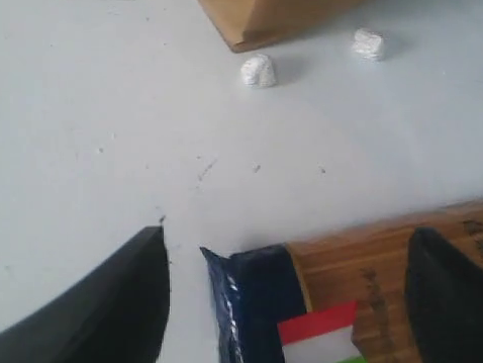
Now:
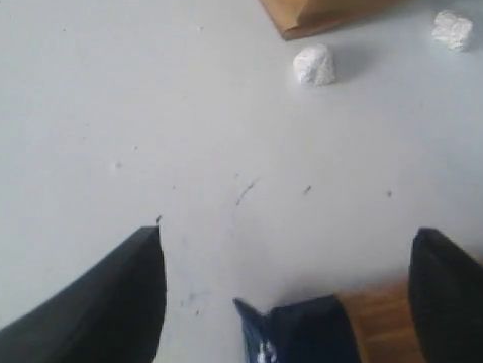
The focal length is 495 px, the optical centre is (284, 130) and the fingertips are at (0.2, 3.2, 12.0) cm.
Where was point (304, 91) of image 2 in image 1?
[250, 92]
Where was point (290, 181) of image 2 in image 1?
[242, 162]
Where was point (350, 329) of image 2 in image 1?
[292, 265]
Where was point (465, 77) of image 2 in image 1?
[380, 81]
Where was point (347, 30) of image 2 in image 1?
[284, 44]
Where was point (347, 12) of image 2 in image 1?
[281, 30]
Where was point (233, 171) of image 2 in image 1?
[195, 154]
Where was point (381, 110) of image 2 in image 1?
[314, 106]
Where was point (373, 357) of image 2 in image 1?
[309, 283]
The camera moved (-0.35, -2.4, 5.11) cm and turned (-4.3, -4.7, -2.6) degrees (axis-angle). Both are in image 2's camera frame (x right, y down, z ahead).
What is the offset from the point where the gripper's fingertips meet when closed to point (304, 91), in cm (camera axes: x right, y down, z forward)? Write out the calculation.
Same point in image 1: (250, 92)
Lens distortion: small
Without the rotation = (250, 92) rotated by (4.3, 4.7, 2.6) degrees = (293, 54)
Shift in y = 54 - 91 = -37 px
Pixels from centre = 54 - 130 = -76 px
Depth = (focal length * move down - pixels from centre * move ahead) / shift = (495 * (-2.4) - (-76) * 5.11) / (-37) = (-1188 - (-388.36)) / (-37) = -799.64 / (-37) = 21.6 cm
Right of the camera = (x - centre x) * depth / focal length = (304 - 284) * 21.6 / 495 = 0.9 cm
Down from the camera = (y - centre y) * depth / focal length = (91 - 130) * 21.6 / 495 = -1.7 cm
Offset = (right, down, depth) - fingertips = (0.9, -1.7, 21.6) - (0.2, 3.2, 12.0) = (0.7, -4.9, 9.6) cm
Would the fingertips close on that exact spot? no
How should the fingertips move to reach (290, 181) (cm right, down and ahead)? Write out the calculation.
Same point in image 1: (242, 162)
Lens distortion: small
Without the rotation = (242, 162) rotated by (4.3, 4.7, 2.6) degrees = (282, 124)
Shift in y = 124 - 181 = -57 px
Pixels from centre = 124 - 130 = -6 px
Depth = (focal length * move down - pixels from centre * move ahead) / shift = (495 * (-2.4) - (-6) * 5.11) / (-57) = (-1188 - (-30.66)) / (-57) = -1157.34 / (-57) = 20.3 cm
Right of the camera = (x - centre x) * depth / focal length = (290 - 284) * 20.3 / 495 = 0.2 cm
Down from the camera = (y - centre y) * depth / focal length = (181 - 130) * 20.3 / 495 = 2.1 cm
Offset = (right, down, depth) - fingertips = (0.2, 2.1, 20.3) - (0.2, 3.2, 12.0) = (0.0, -1.1, 8.3) cm
Would the fingertips close on that exact spot? no
